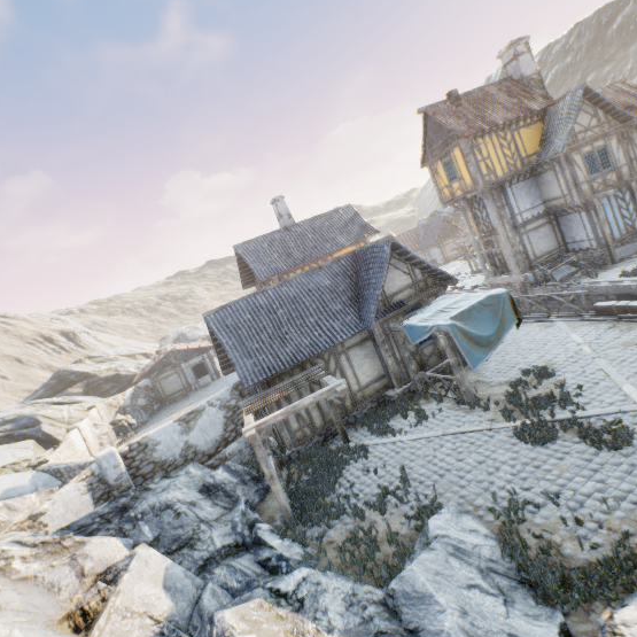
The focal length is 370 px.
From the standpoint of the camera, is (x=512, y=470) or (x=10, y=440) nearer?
(x=512, y=470)

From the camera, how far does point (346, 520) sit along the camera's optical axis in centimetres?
1000

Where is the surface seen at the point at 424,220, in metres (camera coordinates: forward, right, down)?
(70.55, 20.30, -18.97)

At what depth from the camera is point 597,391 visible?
432 inches

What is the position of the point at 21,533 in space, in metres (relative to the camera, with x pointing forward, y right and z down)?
(10.12, -8.12, 5.83)

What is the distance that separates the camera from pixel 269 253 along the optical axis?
25390 millimetres

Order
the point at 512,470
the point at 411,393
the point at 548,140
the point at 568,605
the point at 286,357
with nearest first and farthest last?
the point at 568,605 < the point at 512,470 < the point at 286,357 < the point at 411,393 < the point at 548,140

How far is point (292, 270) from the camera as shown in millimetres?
25002

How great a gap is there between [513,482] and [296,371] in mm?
7881

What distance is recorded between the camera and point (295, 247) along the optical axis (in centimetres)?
2602

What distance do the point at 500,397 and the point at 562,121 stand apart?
1777cm

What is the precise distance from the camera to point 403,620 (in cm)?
621

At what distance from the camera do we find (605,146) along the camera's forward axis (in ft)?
68.6

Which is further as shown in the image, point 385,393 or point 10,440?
point 10,440

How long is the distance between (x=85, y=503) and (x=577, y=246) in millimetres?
28124

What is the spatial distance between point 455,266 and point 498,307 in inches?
1302

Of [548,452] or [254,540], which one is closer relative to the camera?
[548,452]

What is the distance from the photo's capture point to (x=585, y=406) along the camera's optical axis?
34.6ft

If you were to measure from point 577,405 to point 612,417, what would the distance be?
0.81 metres

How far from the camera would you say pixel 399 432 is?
13.0 metres

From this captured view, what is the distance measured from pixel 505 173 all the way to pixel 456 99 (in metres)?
5.66

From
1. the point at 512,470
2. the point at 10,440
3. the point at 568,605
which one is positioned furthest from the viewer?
the point at 10,440

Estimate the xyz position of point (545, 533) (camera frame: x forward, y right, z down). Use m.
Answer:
(7.47, 4.39, 4.13)
